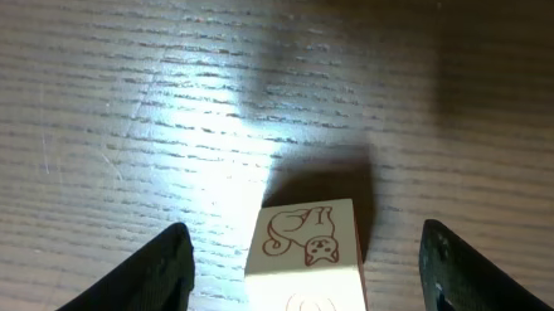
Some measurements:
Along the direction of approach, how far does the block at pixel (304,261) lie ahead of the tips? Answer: Looking down the gripper's axis, the fingertips are behind the block at pixel (304,261) by 8 mm.
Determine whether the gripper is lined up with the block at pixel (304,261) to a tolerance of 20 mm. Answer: Yes.
